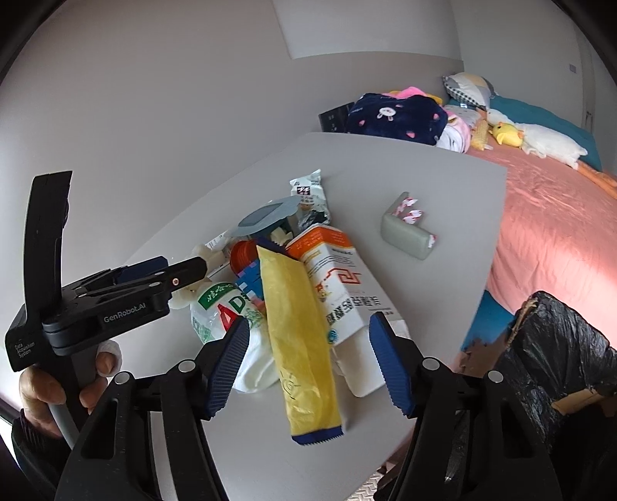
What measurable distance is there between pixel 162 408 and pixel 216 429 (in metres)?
0.139

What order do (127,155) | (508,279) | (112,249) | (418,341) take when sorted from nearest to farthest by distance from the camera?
1. (418,341)
2. (127,155)
3. (112,249)
4. (508,279)

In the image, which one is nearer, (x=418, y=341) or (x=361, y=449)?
(x=361, y=449)

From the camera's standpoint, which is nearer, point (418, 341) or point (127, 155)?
point (418, 341)

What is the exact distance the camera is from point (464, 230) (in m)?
0.224

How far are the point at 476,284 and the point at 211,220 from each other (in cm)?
38.0

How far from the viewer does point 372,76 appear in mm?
647

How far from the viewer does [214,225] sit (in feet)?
1.156

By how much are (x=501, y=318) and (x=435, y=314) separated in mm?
965

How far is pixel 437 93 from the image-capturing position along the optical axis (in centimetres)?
111.6

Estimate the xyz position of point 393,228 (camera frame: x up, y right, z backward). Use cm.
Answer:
(3.0, 8.2, -21.7)

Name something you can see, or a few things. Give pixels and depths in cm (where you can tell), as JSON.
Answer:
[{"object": "yellow wrapper", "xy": [301, 339], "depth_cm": 14.1}, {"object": "black bag", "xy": [559, 347]}, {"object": "pink bed", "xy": [559, 231]}, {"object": "grey corner block", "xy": [409, 231], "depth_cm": 20.4}]

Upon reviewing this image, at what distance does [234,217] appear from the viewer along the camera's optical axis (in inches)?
13.87

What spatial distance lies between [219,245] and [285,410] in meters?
0.189

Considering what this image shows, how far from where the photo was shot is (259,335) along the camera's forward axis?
15.0 centimetres

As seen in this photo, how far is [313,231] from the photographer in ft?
0.719

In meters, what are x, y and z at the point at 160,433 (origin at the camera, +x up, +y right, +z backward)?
(-0.164, -0.139, -0.143)

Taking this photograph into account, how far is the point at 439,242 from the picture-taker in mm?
223
